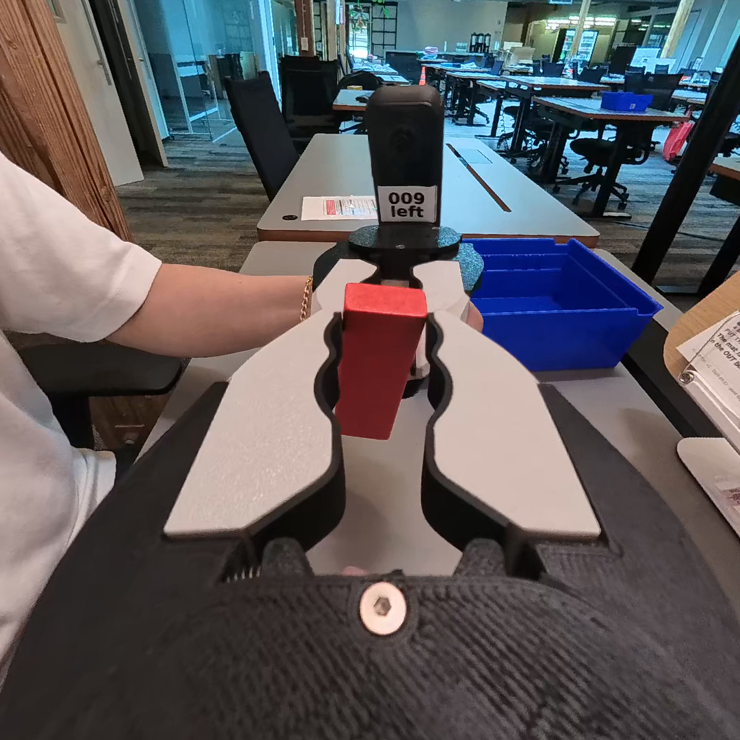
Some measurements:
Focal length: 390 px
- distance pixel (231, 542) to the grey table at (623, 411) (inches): 20.1
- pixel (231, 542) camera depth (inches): 2.6
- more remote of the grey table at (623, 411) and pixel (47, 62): pixel (47, 62)
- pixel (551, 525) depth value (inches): 2.6
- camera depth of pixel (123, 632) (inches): 2.2
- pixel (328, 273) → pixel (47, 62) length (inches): 32.7
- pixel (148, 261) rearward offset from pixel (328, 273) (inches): 6.6
